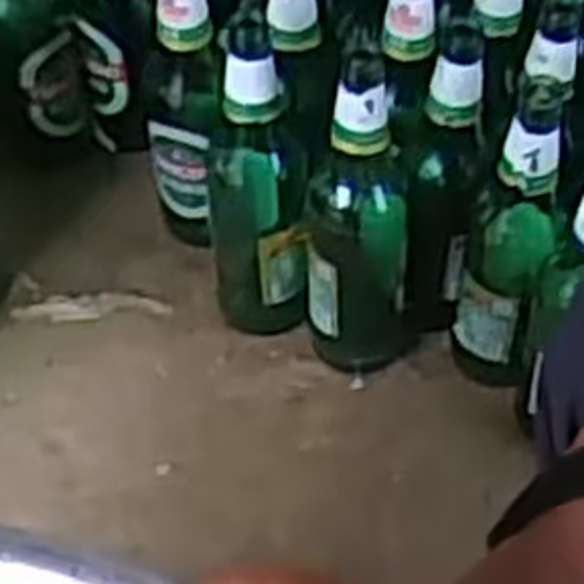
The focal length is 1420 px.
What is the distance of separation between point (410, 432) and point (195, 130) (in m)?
0.27

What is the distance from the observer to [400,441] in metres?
1.01

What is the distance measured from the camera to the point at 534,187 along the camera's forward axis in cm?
90.6

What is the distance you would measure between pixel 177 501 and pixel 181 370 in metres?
0.11

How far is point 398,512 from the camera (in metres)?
0.98

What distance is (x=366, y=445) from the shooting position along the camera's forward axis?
1.01 m

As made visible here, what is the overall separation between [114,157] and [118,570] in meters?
0.66

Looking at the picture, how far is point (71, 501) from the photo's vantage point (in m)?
0.98

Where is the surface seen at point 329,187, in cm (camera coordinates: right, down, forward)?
(2.5, -7.0, 95.4)

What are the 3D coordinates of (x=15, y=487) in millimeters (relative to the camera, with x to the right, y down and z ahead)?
(-190, 135, 988)

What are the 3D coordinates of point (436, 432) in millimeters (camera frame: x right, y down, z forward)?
(104, 102, 1012)

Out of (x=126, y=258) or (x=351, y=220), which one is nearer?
(x=351, y=220)

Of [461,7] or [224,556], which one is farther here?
[461,7]

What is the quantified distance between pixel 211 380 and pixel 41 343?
0.13m

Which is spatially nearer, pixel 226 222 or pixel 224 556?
pixel 224 556

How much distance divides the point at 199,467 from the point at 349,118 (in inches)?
10.77

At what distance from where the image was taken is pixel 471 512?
3.175ft

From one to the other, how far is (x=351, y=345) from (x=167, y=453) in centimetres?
15.7

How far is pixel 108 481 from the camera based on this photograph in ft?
3.25

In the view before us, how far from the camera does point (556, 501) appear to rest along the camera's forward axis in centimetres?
36.1

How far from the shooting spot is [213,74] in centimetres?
106.2
